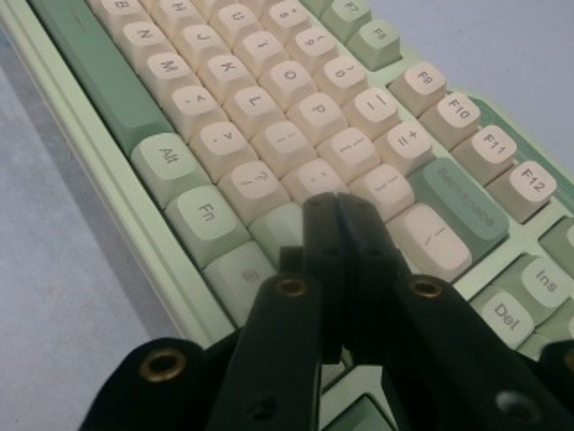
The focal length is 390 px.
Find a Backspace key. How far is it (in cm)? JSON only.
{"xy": [461, 211], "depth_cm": 13.0}
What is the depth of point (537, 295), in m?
0.12
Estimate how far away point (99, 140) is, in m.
0.13
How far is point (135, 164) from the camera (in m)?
0.12
